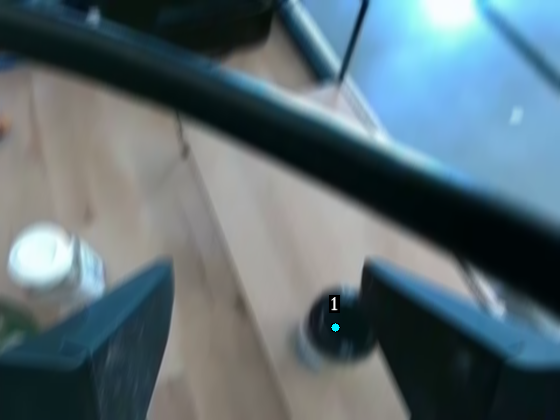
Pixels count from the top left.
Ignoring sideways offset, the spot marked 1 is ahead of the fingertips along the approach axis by 90 millimetres.
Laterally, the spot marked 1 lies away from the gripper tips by 49 millimetres to the right.
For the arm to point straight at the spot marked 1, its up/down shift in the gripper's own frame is 87 millimetres down.
